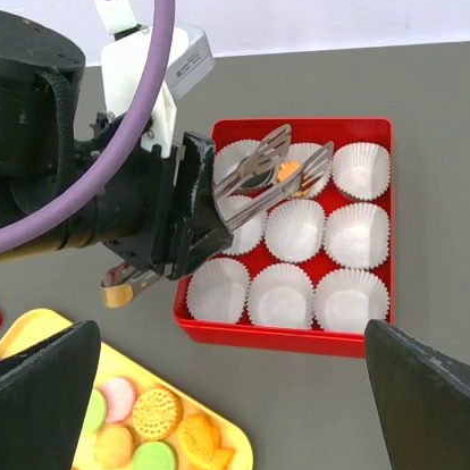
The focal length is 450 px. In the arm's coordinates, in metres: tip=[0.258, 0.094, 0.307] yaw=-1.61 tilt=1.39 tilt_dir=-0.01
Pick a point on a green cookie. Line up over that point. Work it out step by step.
Green cookie: pixel (154, 458)
Going straight down, the gripper lands at: (289, 447)
Gap right in the picture ≈ -0.124 m
Gap up in the picture ≈ -0.008 m
Picture right, in the arm's axes = (cos(yaw), sin(yaw)) = (cos(-1.61), sin(-1.61)) = (-0.039, -0.999)
Picture up, in the arm's axes = (-sin(yaw), cos(yaw)) = (0.999, -0.039)
Move = gap right * picture right + gap up * picture up = -0.124 * (-0.039, -0.999) + (-0.008) * (0.999, -0.039) = (-0.003, 0.124) m
Goal = tip + move = (0.258, 0.094) + (-0.003, 0.124) = (0.255, 0.218) m
Length of the move = sqrt((-0.003)^2 + 0.124^2) = 0.124 m
Already lined up (within 0.02 m)? 0.124 >= 0.02, so no
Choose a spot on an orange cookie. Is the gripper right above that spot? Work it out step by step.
Orange cookie: pixel (157, 414)
Going straight down, the gripper lands at: (289, 447)
Gap right in the picture ≈ -0.122 m
Gap up in the picture ≈ 0.029 m
Picture right, in the arm's axes = (cos(yaw), sin(yaw)) = (cos(-1.61), sin(-1.61)) = (-0.039, -0.999)
Picture up, in the arm's axes = (-sin(yaw), cos(yaw)) = (0.999, -0.039)
Move = gap right * picture right + gap up * picture up = -0.122 * (-0.039, -0.999) + 0.029 * (0.999, -0.039) = (0.034, 0.121) m
Goal = tip + move = (0.258, 0.094) + (0.034, 0.121) = (0.292, 0.215) m
Length of the move = sqrt(0.034^2 + 0.121^2) = 0.126 m
Lined up (within 0.02 m)? 0.126 >= 0.02, so no
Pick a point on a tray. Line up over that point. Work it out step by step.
Tray: pixel (35, 326)
Going straight down, the gripper lands at: (289, 447)
Gap right in the picture ≈ -0.277 m
Gap up in the picture ≈ 0.132 m
Picture right, in the arm's axes = (cos(yaw), sin(yaw)) = (cos(-1.61), sin(-1.61)) = (-0.039, -0.999)
Picture up, in the arm's axes = (-sin(yaw), cos(yaw)) = (0.999, -0.039)
Move = gap right * picture right + gap up * picture up = -0.277 * (-0.039, -0.999) + 0.132 * (0.999, -0.039) = (0.143, 0.272) m
Goal = tip + move = (0.258, 0.094) + (0.143, 0.272) = (0.401, 0.366) m
Length of the move = sqrt(0.143^2 + 0.272^2) = 0.307 m
Already lined up (within 0.02 m)? 0.307 >= 0.02, so no
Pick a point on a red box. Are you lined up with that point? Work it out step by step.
Red box: pixel (318, 131)
Going straight down, the gripper lands at: (289, 447)
Gap right in the picture ≈ 0.054 m
Gap up in the picture ≈ 0.334 m
Picture right, in the arm's axes = (cos(yaw), sin(yaw)) = (cos(-1.61), sin(-1.61)) = (-0.039, -0.999)
Picture up, in the arm's axes = (-sin(yaw), cos(yaw)) = (0.999, -0.039)
Move = gap right * picture right + gap up * picture up = 0.054 * (-0.039, -0.999) + 0.334 * (0.999, -0.039) = (0.332, -0.067) m
Goal = tip + move = (0.258, 0.094) + (0.332, -0.067) = (0.590, 0.027) m
Length of the move = sqrt(0.332^2 + (-0.067)^2) = 0.339 m
Lined up (within 0.02 m)? 0.339 >= 0.02, so no
